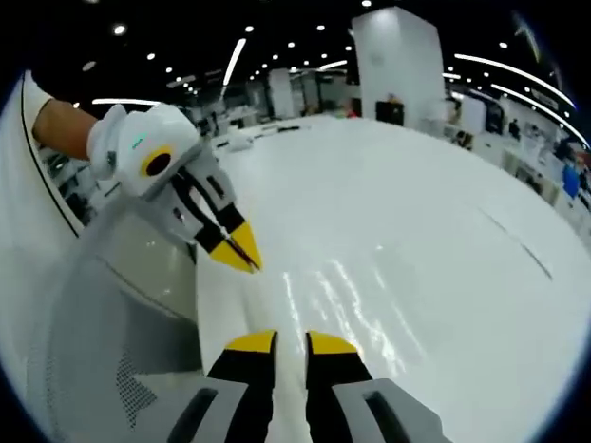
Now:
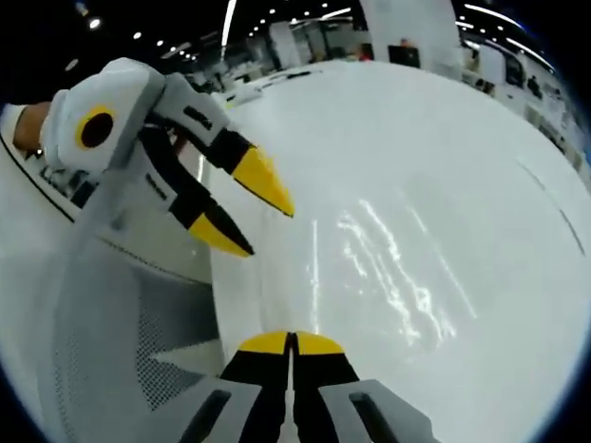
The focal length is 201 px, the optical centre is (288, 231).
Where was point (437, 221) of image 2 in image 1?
[396, 277]
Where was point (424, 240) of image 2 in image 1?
[382, 295]
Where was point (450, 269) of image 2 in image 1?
[404, 317]
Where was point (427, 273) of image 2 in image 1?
[382, 321]
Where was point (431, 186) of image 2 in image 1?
[396, 247]
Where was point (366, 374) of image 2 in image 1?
hidden
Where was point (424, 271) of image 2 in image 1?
[379, 319]
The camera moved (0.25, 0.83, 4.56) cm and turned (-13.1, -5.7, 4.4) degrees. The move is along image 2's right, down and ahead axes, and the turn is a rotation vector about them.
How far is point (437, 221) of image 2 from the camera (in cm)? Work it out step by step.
Match in image 1: (396, 277)
Lens distortion: too large to triangulate
Depth by eye ≈ 17.8 cm
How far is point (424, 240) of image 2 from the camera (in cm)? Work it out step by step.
Match in image 1: (382, 295)
Lens distortion: too large to triangulate
Depth by eye ≈ 16.9 cm
